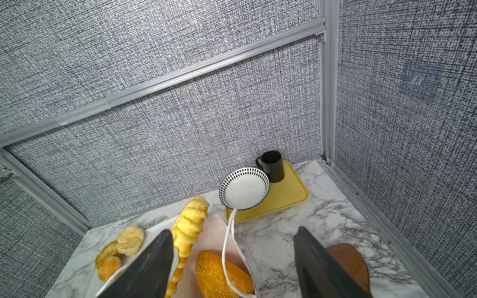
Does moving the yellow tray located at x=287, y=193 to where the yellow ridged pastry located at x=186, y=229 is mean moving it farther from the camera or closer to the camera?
closer
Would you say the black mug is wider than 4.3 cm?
yes
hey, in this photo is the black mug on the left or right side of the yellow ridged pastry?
right
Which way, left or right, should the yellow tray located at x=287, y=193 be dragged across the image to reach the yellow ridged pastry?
left
